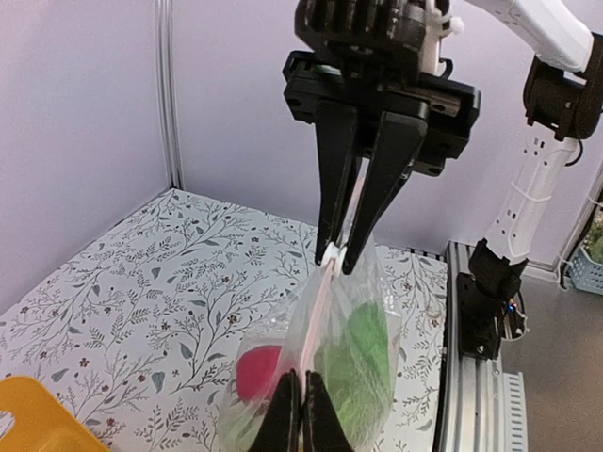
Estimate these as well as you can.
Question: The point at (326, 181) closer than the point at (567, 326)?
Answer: yes

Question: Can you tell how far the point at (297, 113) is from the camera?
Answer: 170mm

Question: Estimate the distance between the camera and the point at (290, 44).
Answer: 584mm

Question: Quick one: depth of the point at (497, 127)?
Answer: 522mm

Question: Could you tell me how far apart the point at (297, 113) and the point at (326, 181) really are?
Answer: 49mm

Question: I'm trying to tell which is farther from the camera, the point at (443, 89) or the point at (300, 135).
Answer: the point at (300, 135)

